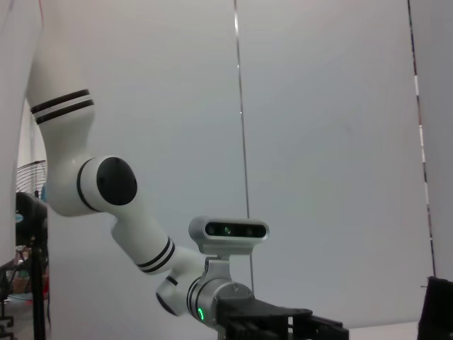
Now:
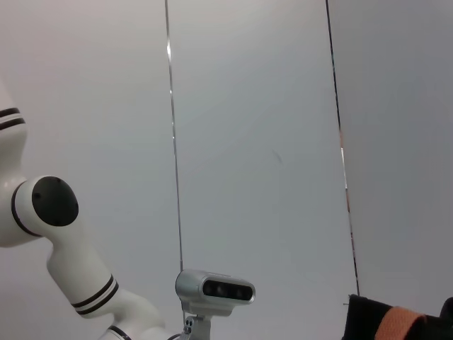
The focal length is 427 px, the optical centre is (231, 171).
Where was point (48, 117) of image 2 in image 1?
[121, 96]
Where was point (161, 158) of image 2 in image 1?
[228, 133]
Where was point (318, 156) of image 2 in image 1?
[393, 128]
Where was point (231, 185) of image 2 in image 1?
[299, 160]
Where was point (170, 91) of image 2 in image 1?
[238, 66]
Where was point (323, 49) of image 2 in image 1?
[399, 11]
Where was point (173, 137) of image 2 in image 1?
[241, 112]
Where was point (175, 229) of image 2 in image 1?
[244, 203]
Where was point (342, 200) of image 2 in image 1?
[420, 173]
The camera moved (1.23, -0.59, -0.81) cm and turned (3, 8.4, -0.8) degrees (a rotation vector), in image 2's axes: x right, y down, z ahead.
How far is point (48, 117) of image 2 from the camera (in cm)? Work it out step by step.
Same point in image 1: (121, 96)
Lens distortion: small
Without the rotation = (121, 96) rotated by (-3, -8.4, 0.8) degrees = (53, 114)
Shift in x = 53 - 48 = 5 px, too small to triangulate
Depth ≈ 85.4 cm
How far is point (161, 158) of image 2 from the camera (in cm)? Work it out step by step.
Same point in image 1: (228, 133)
Lens distortion: small
Without the rotation = (228, 133) rotated by (-3, -8.4, 0.8) degrees = (165, 155)
Shift in x = 165 - 161 = 4 px, too small to triangulate
Depth ≈ 90.1 cm
